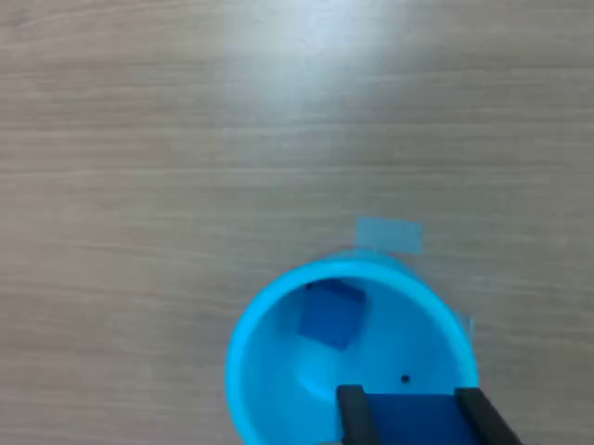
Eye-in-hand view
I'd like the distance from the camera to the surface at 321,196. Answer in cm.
29.2
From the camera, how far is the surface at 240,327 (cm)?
23.2
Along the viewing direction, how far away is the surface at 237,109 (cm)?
29.3
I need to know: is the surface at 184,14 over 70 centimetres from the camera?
No.
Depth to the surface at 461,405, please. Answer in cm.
14.5
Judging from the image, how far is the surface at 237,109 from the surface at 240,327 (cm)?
11.9
